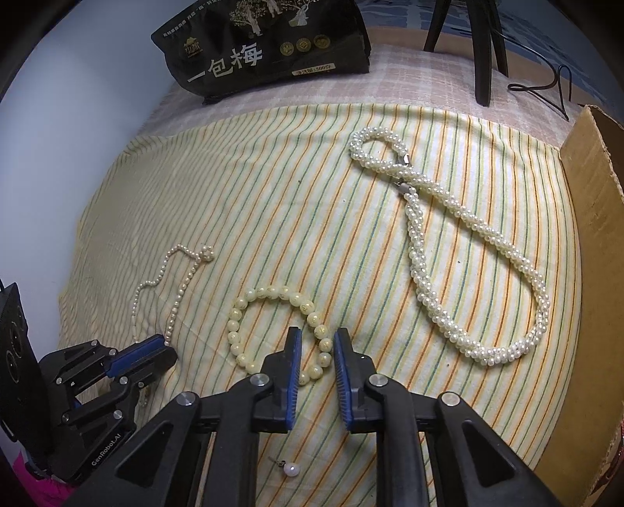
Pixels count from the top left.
Question: Using depth, how far is point 357,117 from point 153,250? Answer in cm.
Answer: 20.8

Question: From where the camera stands, is point 114,231 or point 383,278 closer?
Answer: point 383,278

Question: how about point 153,250, is it farther than 8 centimetres from the camera
Write 1 for yes and 0 for no.
Answer: 1

Question: Assess if point 357,117 is at a larger distance from the camera than point 452,188. Write 1 for yes and 0 for no.
Answer: 1

Question: Is point 201,341 less than 30 centimetres away from where the picture was taken? Write 1 for yes and 0 for no.
Answer: 1

Question: How far away from the viewer does point 272,327 sit? Answer in cm.
Answer: 13.2

Question: Can you estimate how far point 201,341 is from point 452,188? Answer in cm.
Answer: 18.8

